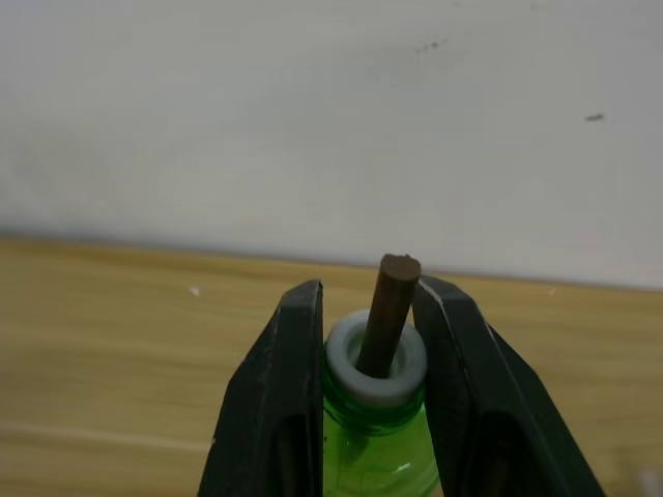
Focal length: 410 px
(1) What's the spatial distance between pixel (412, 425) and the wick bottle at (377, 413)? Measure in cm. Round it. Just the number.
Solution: 1
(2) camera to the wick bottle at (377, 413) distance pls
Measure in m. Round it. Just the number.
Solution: 0.08
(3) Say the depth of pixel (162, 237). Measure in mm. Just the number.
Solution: 254
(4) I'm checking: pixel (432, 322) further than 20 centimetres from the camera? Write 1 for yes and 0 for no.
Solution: 0
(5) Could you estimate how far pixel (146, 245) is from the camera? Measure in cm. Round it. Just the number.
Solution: 26
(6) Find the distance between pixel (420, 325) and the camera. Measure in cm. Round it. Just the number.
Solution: 9
